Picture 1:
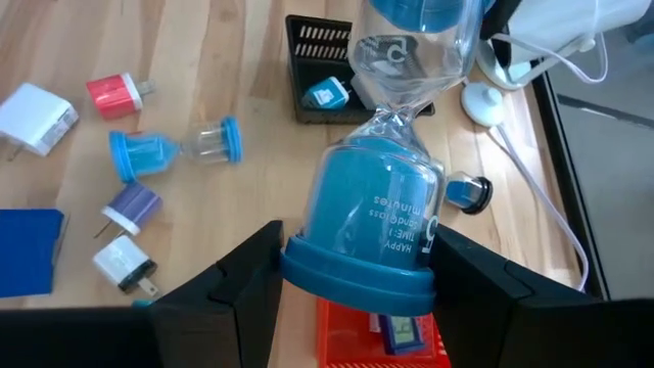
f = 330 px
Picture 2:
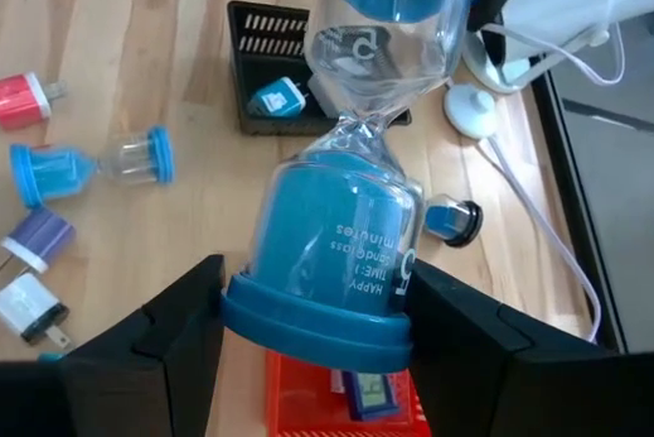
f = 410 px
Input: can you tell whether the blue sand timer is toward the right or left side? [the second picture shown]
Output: left
